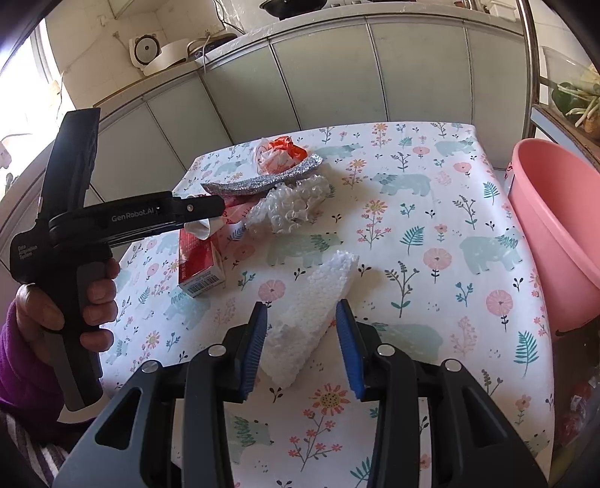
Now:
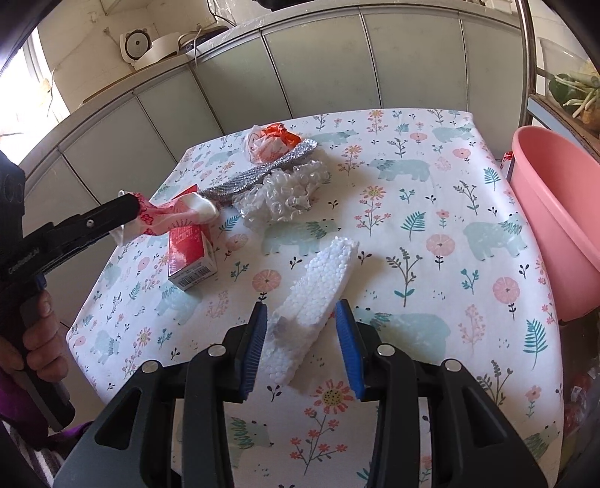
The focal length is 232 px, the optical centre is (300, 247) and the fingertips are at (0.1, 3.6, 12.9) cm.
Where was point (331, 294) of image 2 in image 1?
[331, 304]
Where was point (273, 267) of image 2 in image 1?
[278, 278]
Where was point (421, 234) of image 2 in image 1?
[419, 248]
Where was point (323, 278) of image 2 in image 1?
[324, 289]
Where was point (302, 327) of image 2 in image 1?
[304, 334]
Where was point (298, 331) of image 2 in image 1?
[299, 338]
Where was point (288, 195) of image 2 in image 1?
[288, 209]
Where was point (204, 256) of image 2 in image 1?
[214, 265]
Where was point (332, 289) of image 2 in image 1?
[332, 300]
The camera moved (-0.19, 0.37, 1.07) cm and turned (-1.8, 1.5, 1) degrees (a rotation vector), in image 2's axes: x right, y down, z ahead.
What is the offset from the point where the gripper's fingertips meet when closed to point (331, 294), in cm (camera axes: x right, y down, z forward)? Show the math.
In image 1: (331, 304)
Lens distortion: small
Corrected for the turn = (331, 304) rotated by (1.8, -1.5, -1) degrees = (326, 296)
Parallax in x = 326 − 331 = -5 px, too small to triangulate
Estimated depth ≈ 13.9 cm
Right of the camera = (x − centre x) × depth / focal length = (331 − 300) × 13.9 / 232 = 1.9 cm
Down from the camera = (y − centre y) × depth / focal length = (294 − 247) × 13.9 / 232 = 2.8 cm
From the fingertips = (right, down, depth) − fingertips = (1.9, 2.8, 13.9) − (0.1, 3.6, 12.9) = (1.8, -0.8, 1.0) cm
Between the fingers? maybe
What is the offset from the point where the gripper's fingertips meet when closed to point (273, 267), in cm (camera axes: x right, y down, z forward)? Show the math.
In image 1: (278, 278)
Lens distortion: small
Corrected for the turn = (278, 278) rotated by (1.8, -1.5, -1) degrees = (272, 271)
Parallax in y = 271 − 267 = 4 px, too small to triangulate
Estimated depth ≈ 17.8 cm
Right of the camera = (x − centre x) × depth / focal length = (273 − 300) × 17.8 / 232 = -2.1 cm
Down from the camera = (y − centre y) × depth / focal length = (267 − 247) × 17.8 / 232 = 1.5 cm
From the fingertips = (right, down, depth) − fingertips = (-2.1, 1.5, 17.8) − (0.1, 3.6, 12.9) = (-2.2, -2.1, 4.9) cm
Between the fingers? no
